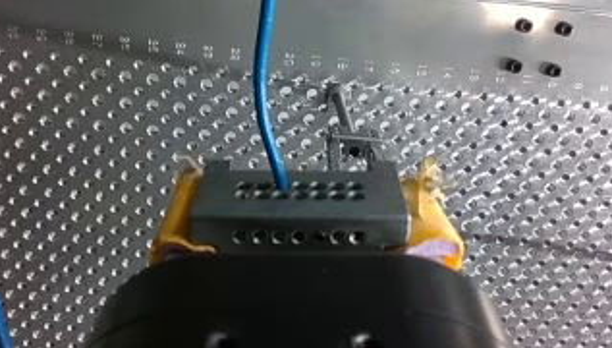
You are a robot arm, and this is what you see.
In camera coordinates, pixel (533,82) has a depth of 44 cm.
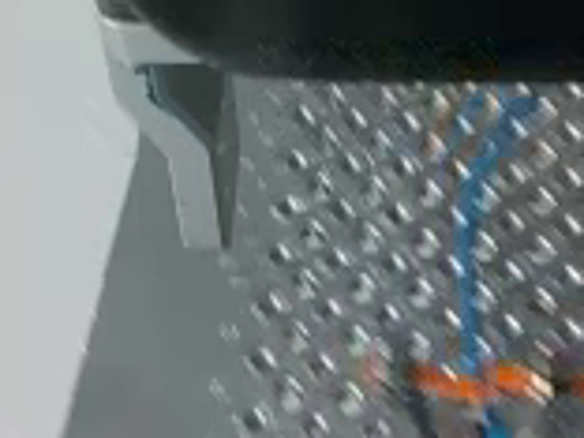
In camera coordinates, pixel (361,155) has a depth of 42 cm.
